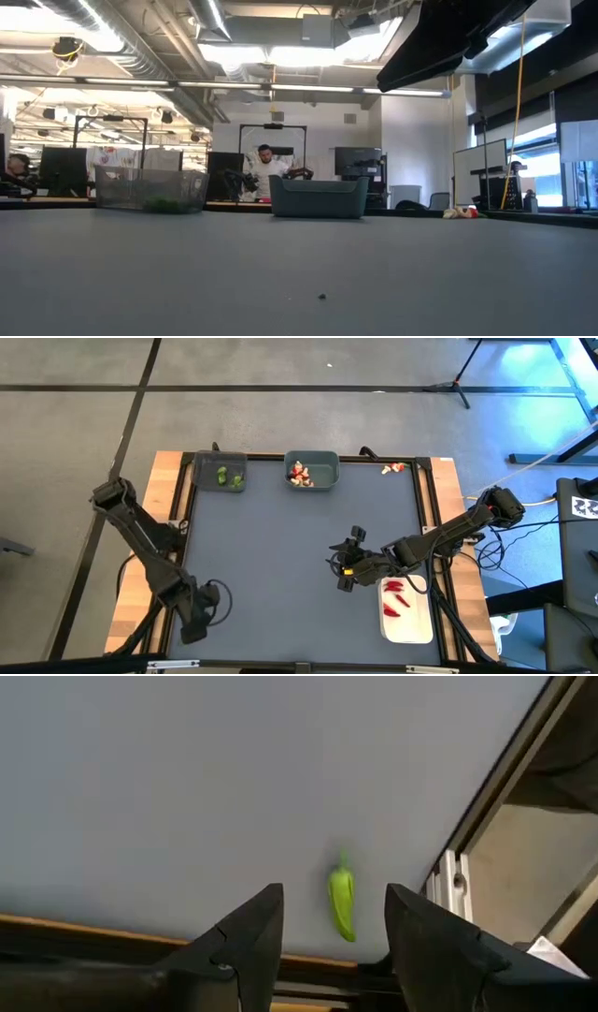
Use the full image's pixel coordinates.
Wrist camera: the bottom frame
tool tip to the green pepper at (342, 902) along axis (m): 0.087
fingertip line-up move for the green pepper at (342, 902) (m; positive means right and up): 0.020, -0.053
